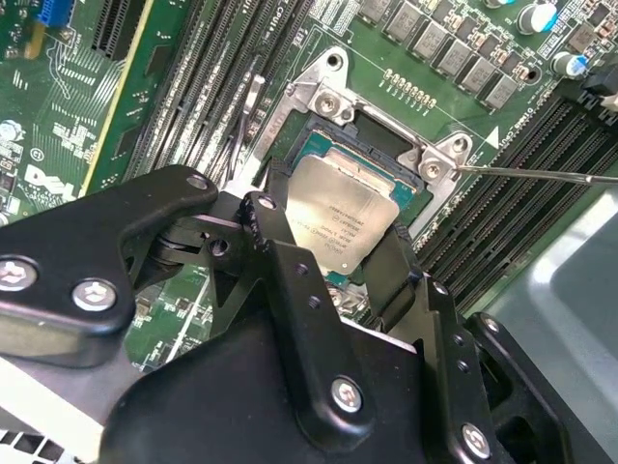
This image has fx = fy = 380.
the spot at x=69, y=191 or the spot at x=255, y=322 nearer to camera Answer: spot at x=255, y=322
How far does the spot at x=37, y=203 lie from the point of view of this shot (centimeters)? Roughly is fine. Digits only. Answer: 16
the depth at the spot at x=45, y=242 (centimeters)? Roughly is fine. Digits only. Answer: 7
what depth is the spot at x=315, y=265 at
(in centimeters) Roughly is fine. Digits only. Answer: 9
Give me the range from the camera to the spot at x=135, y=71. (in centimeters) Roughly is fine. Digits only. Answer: 11
